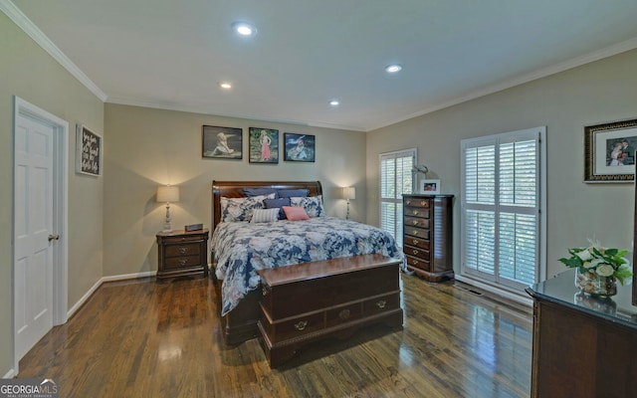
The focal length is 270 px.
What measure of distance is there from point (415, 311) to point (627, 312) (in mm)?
2179

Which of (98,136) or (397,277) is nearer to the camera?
(397,277)

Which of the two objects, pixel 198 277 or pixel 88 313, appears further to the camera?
pixel 198 277

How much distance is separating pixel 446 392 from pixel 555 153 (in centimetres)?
276

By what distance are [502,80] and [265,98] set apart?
10.1 ft

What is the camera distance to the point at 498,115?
11.4 ft

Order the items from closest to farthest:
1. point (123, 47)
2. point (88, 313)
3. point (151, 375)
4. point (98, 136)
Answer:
point (151, 375) < point (123, 47) < point (88, 313) < point (98, 136)

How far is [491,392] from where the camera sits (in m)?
1.84

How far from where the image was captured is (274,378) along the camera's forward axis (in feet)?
6.57

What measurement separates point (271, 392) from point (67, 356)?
1797mm

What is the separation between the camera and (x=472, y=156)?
3768mm

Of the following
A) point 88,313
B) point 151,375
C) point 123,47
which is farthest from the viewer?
point 88,313

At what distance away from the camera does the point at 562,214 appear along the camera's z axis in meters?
2.90

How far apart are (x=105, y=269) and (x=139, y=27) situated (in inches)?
136

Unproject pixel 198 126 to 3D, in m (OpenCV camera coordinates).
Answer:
(-2.02, -1.21, 4.49)

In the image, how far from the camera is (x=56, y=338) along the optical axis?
2.49 m

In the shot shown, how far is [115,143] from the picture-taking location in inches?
157

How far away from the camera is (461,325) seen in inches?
107

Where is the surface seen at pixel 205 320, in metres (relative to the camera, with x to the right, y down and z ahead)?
(-1.21, 1.30, 2.85)

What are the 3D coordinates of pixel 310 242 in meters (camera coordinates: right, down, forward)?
(-0.09, 0.47, 2.91)

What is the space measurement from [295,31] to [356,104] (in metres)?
2.16

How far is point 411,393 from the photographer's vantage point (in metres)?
1.84

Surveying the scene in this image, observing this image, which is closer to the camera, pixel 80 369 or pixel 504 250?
pixel 80 369
